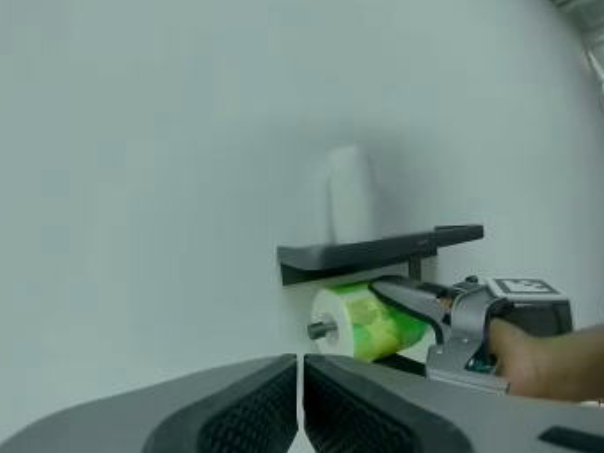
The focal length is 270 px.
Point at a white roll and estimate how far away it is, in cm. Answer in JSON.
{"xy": [350, 167], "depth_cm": 31.7}
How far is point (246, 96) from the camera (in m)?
0.290
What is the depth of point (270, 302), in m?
0.292
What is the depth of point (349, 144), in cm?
33.9
